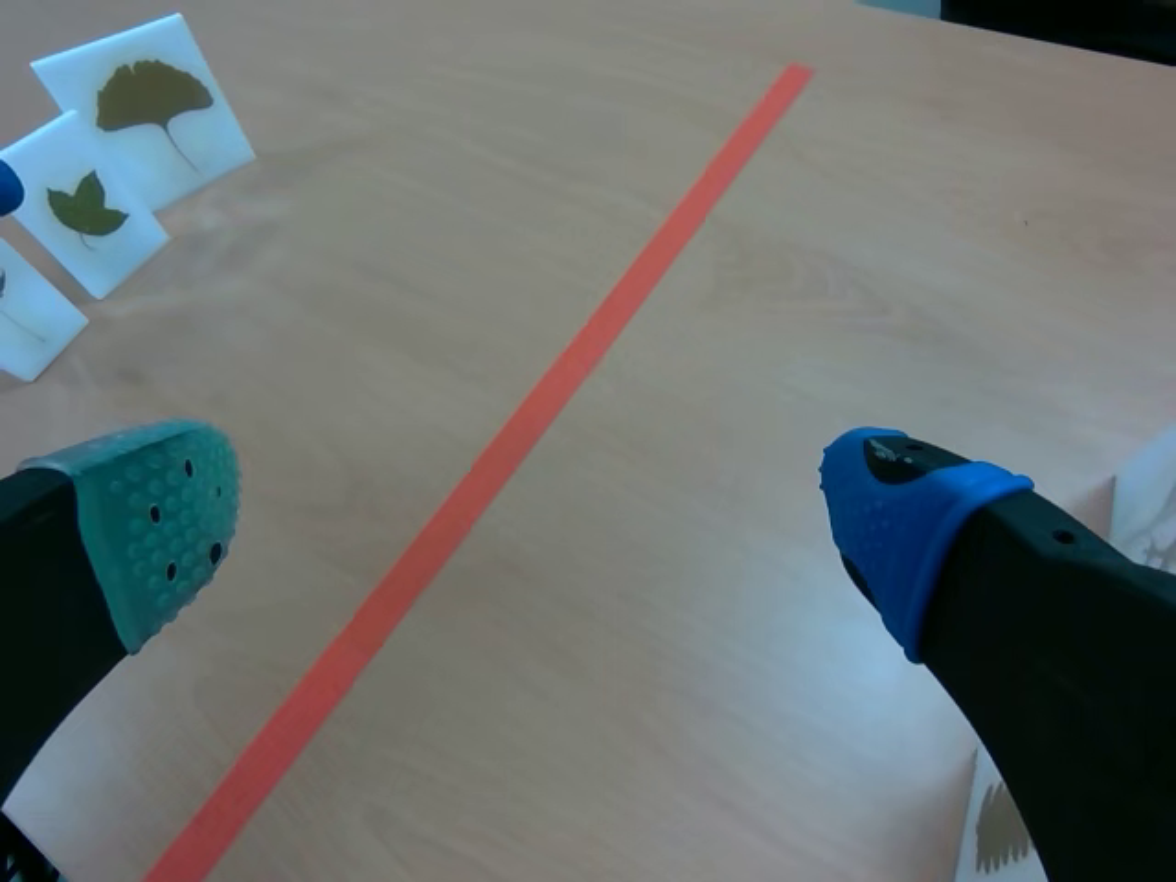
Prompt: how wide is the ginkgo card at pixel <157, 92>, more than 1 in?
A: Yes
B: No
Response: A

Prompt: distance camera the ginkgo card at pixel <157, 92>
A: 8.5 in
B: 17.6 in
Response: B

